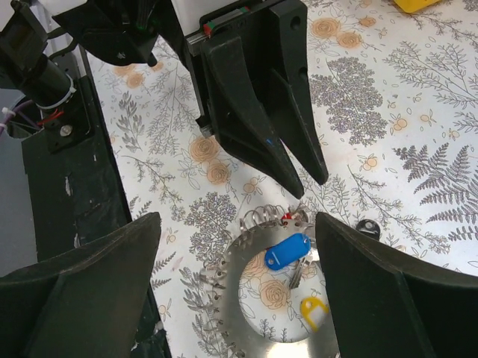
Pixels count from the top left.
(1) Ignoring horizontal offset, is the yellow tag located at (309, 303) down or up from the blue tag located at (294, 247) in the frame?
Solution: down
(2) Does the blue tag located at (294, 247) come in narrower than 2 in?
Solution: yep
